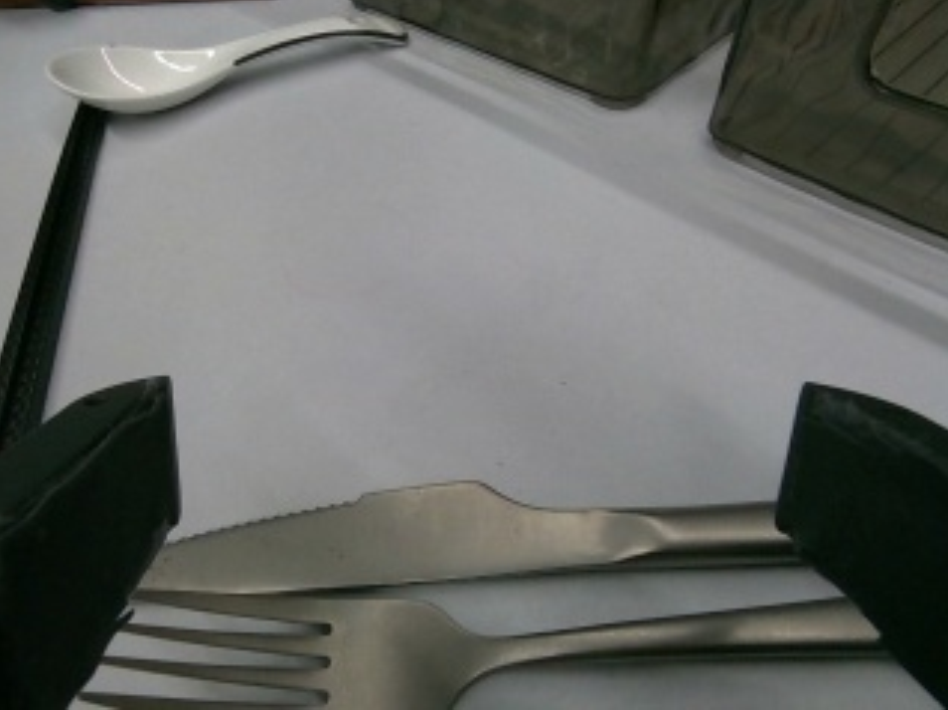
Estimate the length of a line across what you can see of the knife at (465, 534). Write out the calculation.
Real size: about 2.0 cm
Edge pixels: (462, 481), (468, 576)
Size in the image = sqrt((468 - 462)^2 + (576 - 481)^2) = 95 px
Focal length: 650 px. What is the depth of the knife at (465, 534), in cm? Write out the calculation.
Depth = focal length * real size / size in the image = 650 * 2.0 / 95 = 13.7 cm
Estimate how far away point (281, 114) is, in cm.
23.8
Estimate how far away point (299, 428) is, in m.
0.152
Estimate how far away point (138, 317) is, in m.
0.182
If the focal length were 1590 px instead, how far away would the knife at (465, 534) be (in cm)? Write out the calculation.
Depth = focal length * real size / size in the image = 1590 * 2.0 / 95 = 33.5 cm
